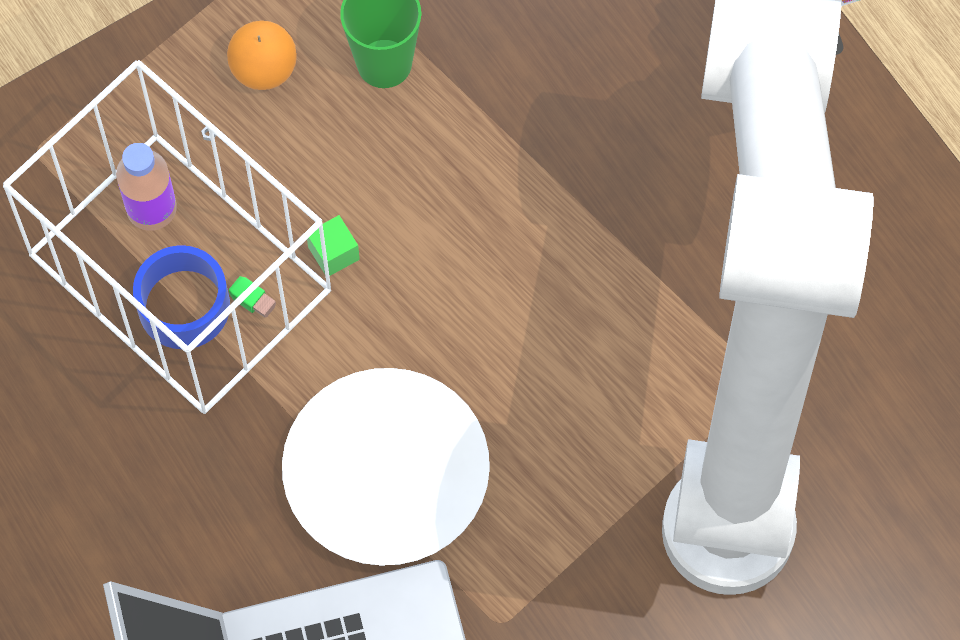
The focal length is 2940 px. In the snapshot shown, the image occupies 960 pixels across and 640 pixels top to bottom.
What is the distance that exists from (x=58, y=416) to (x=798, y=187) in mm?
931

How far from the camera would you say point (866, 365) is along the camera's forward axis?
290.2 cm

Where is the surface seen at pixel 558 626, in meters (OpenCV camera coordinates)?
(0.075, 0.292, 2.807)

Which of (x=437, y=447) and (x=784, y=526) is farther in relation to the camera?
(x=437, y=447)

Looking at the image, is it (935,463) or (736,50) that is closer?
(736,50)

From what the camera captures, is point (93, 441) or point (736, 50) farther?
point (93, 441)

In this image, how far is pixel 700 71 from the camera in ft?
9.90

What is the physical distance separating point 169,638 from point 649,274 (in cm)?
61.8

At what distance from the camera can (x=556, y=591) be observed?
9.250ft

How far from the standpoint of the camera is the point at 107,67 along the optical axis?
302.1 centimetres

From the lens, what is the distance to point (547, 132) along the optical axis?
2.99 m

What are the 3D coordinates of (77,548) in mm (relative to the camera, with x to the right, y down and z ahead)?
(-388, 220, 2836)

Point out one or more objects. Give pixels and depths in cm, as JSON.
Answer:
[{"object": "plate", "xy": [385, 466], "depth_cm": 286.1}, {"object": "cup", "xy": [382, 38], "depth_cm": 302.5}]

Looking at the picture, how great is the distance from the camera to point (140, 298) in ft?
9.44

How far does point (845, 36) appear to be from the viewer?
3032 mm

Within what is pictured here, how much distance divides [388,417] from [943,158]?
0.62 m

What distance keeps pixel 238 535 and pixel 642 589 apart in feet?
1.29

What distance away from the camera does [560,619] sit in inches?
110.61
